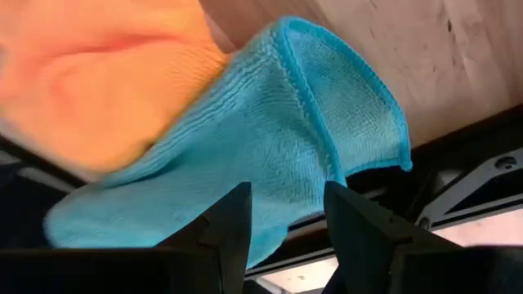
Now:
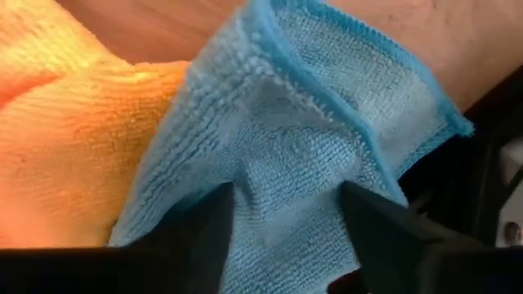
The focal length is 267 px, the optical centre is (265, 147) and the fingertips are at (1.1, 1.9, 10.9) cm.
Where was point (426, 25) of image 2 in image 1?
[424, 79]
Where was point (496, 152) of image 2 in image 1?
[435, 176]
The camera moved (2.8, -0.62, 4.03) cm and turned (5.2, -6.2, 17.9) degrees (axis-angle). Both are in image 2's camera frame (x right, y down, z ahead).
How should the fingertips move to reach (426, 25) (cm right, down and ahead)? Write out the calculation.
Match in image 1: (424, 79)
Lens distortion: small
Without the rotation = (424, 79) rotated by (-5.2, 6.2, -17.9) degrees = (433, 49)
Disparity in y = 49 - 25 = 24 px
Pixels from centre = 49 - 147 = -98 px
Depth = (focal length * move down - pixels from centre * move ahead) / disparity = (267 * (-0.62) - (-98) * 4.03) / 24 = (-165.54 - (-394.94)) / 24 = 229.4 / 24 = 9.6 cm
Right of the camera ~ 5.9 cm
Down from the camera ~ -4.4 cm
From the fingertips = (right, down, depth) - fingertips = (5.9, -4.4, 9.6) - (1.1, 1.9, 10.9) = (4.8, -6.3, -1.3) cm
Between the fingers? no
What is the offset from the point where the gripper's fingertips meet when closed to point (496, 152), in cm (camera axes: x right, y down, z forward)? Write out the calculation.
Match in image 1: (435, 176)
Lens distortion: small
Without the rotation = (435, 176) rotated by (-5.2, 6.2, -17.9) degrees = (484, 140)
Disparity in x = 484 - 496 = -12 px
Pixels from centre = 484 - 265 = 219 px
Depth = (focal length * move right - pixels from centre * move ahead) / disparity = (267 * 2.8 - 219 * 4.03) / (-12) = (747.6 - 882.57) / (-12) = -134.97 / (-12) = 11.2 cm
Right of the camera = (x - centre x) * depth / focal length = (496 - 265) * 11.2 / 267 = 9.7 cm
Down from the camera = (y - centre y) * depth / focal length = (152 - 147) * 11.2 / 267 = 0.2 cm
From the fingertips = (right, down, depth) - fingertips = (9.7, 0.2, 11.2) - (1.1, 1.9, 10.9) = (8.6, -1.7, 0.3) cm
Between the fingers? no
